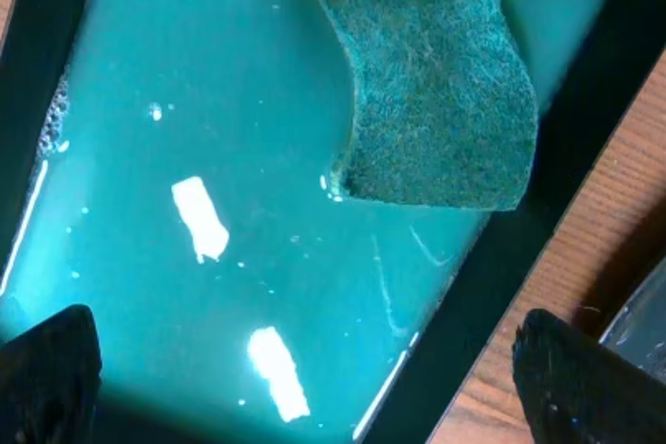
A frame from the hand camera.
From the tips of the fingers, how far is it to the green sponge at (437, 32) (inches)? 4.5 inches
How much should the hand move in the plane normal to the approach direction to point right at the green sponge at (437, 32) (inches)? right by 1.7 inches, up by 1.2 inches
